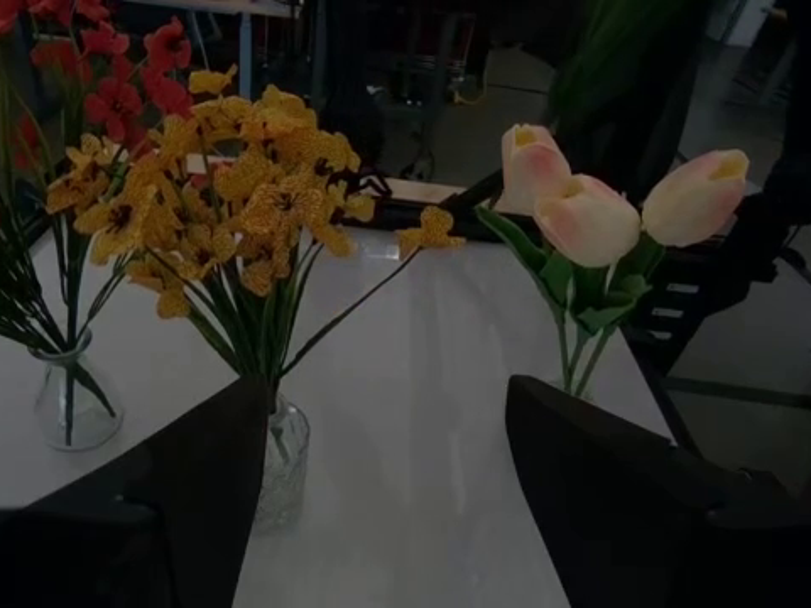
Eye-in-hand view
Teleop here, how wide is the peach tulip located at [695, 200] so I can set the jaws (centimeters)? 2.9 cm
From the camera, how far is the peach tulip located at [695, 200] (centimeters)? 22.1 cm
